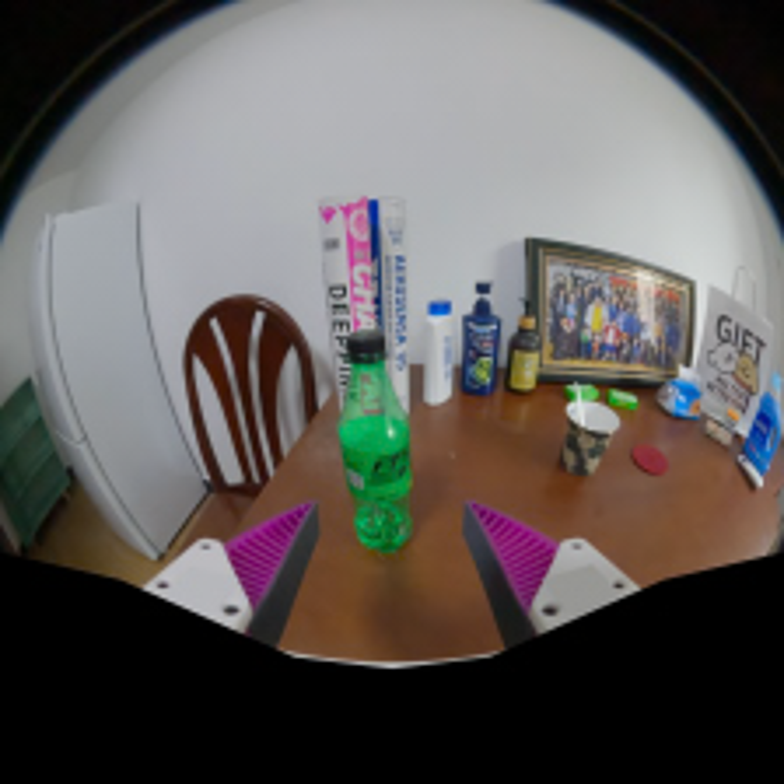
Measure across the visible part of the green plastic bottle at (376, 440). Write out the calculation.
Actual size ≈ 5.6 cm
Opposite edges: (342, 443), (408, 439)
Apparent size = √((408 - 342)² + (443 - 439)²) = 66 px
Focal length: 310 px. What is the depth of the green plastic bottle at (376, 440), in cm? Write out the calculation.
Depth = focal length × actual size / apparent size = 310 × 5.6 / 66 = 26.3 cm
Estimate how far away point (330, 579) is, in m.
0.289
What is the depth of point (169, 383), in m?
1.016
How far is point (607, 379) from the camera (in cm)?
66.1
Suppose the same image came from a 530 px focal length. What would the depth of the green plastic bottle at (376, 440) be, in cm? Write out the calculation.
Depth = focal length × actual size / apparent size = 530 × 5.6 / 66 = 45.0 cm
